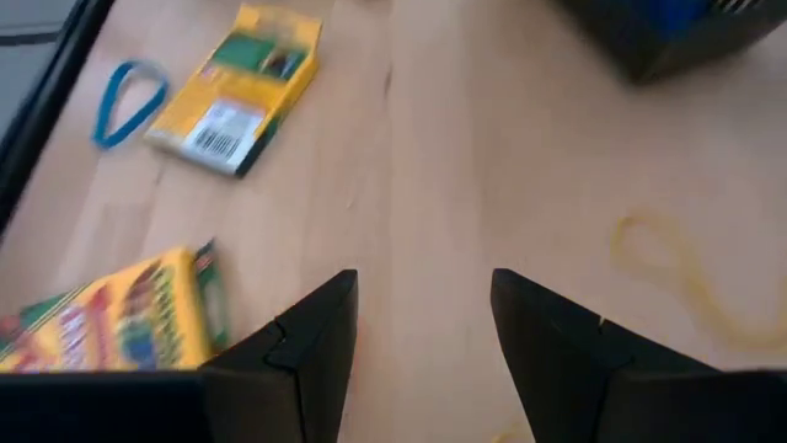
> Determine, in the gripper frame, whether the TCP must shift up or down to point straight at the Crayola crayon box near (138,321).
Down
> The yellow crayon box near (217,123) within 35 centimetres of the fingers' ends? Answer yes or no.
Yes
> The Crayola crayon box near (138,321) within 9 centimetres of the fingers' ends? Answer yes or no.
No
